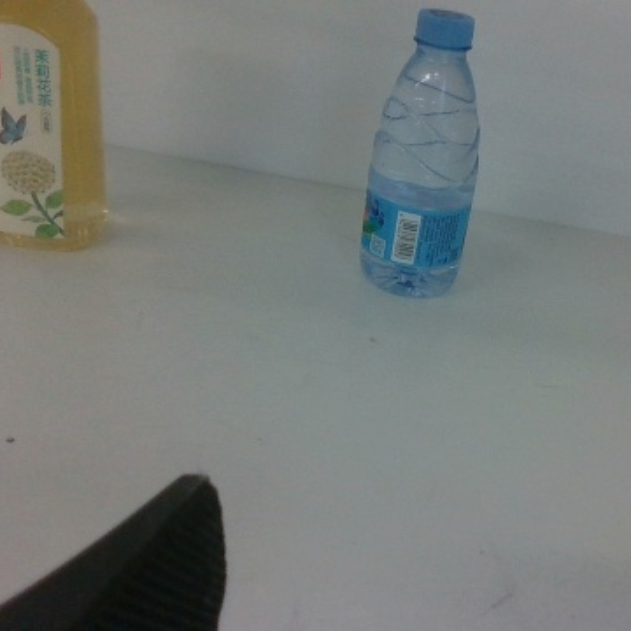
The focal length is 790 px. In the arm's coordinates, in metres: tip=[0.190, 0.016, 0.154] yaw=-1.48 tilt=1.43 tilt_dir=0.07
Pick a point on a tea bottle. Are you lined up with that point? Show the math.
Tea bottle: at (34, 130)
Spot straight below the gripper: below the image
Offset right in the image ≈ -0.207 m
Offset up in the image ≈ 0.337 m
Image right, in the arm's axes = (cos(yaw), sin(yaw)) = (cos(-1.48), sin(-1.48)) = (0.091, -0.996)
Image up, in the arm's axes = (-sin(yaw), cos(yaw)) = (0.996, 0.091)
Move = offset right × image right + offset up × image up = -0.207 × (0.091, -0.996) + 0.337 × (0.996, 0.091) = (0.317, 0.237) m
New position = tip + move = (0.190, 0.016) + (0.317, 0.237) = (0.507, 0.253) m
Length of the move = √(0.317² + 0.237²) = 0.396 m
Lined up (within 0.02 m)? 0.396 ≥ 0.02, so no
